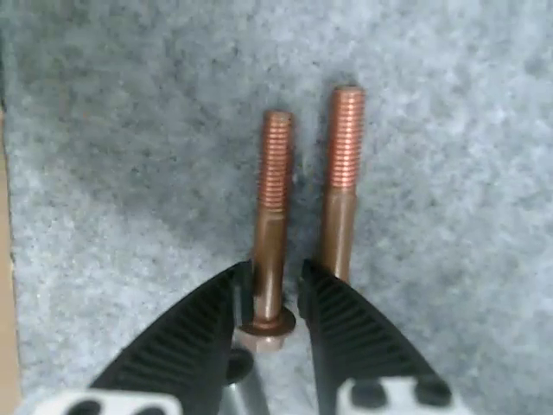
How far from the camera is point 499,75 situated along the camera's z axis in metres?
0.107

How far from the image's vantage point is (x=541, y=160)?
116 millimetres

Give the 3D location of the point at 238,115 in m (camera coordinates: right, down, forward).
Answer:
(-0.011, -0.027, 0.113)

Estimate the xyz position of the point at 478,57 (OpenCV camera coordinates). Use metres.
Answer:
(0.055, -0.041, 0.106)

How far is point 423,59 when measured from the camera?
106 mm

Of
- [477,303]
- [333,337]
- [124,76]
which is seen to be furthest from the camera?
[477,303]

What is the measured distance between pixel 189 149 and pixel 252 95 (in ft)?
0.082

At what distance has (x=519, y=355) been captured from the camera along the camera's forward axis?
0.464 ft

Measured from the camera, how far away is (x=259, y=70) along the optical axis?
0.109 meters

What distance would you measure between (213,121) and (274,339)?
6.8cm

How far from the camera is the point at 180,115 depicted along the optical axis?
11.4 cm

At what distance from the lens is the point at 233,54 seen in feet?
0.352

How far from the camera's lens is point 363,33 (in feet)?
0.342

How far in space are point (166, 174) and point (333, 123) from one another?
53 millimetres

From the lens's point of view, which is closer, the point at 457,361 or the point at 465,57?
the point at 465,57

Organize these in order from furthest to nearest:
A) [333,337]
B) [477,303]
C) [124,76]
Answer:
1. [477,303]
2. [124,76]
3. [333,337]

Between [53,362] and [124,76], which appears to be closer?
[124,76]

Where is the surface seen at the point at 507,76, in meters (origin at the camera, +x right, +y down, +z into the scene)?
(0.064, -0.036, 0.107)

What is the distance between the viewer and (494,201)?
121 mm

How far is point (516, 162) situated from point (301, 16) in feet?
0.247

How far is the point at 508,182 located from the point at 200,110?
9.5 centimetres

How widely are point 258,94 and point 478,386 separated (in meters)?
0.133

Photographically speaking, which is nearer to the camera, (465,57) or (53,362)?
(465,57)
